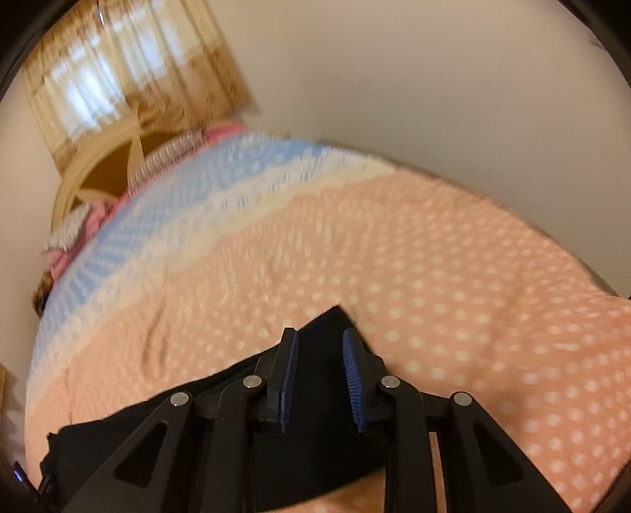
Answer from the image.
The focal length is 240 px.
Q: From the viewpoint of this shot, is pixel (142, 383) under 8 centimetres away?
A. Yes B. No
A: B
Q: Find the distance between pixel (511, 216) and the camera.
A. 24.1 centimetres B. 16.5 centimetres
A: A
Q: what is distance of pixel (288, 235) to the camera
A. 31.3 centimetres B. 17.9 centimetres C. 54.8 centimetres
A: A
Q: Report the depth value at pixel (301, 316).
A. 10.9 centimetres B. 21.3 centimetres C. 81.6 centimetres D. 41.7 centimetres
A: B
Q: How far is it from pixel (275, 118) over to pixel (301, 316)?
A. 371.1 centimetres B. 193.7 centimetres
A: B
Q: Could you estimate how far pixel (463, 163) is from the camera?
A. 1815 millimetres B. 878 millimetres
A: B
